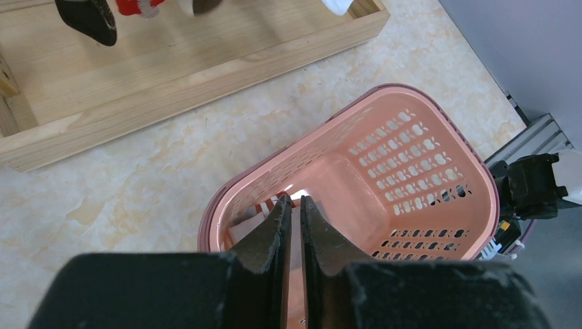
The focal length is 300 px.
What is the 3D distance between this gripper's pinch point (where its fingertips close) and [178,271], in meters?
0.113

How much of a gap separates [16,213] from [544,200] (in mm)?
659

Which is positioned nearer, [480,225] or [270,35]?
[480,225]

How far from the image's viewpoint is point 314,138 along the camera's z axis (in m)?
0.282

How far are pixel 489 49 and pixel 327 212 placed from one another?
0.775 m

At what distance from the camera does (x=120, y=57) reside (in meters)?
0.413

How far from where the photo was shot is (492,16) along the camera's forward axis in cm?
65.1

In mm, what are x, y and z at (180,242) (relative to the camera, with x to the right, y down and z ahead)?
(-147, 100, 377)

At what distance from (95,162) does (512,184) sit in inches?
22.90

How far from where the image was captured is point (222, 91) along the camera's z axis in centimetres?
41.6

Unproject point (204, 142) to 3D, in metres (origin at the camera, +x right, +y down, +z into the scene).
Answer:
(-0.130, -0.031, 0.421)

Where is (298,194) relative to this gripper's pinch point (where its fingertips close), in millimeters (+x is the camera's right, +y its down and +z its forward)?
(3, 24, 282)

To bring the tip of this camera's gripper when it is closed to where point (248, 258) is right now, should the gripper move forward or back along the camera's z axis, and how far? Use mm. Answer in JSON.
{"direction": "back", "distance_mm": 72}

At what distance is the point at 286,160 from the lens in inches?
11.05

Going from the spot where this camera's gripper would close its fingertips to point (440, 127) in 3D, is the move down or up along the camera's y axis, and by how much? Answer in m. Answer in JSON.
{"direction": "up", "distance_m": 0.060}

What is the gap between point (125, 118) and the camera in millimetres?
350

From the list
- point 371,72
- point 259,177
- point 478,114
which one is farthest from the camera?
point 478,114

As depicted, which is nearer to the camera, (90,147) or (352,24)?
(90,147)

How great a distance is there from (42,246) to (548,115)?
0.933 m

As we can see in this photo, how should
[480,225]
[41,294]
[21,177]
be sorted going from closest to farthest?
[41,294] < [480,225] < [21,177]

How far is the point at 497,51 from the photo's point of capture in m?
0.676

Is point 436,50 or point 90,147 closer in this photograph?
point 90,147

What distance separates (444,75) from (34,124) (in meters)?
0.684

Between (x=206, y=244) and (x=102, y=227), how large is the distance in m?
0.215

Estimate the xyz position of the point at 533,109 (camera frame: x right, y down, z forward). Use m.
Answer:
(0.546, -0.127, 0.674)

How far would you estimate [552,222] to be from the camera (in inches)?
22.38

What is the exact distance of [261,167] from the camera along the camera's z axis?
0.847 feet
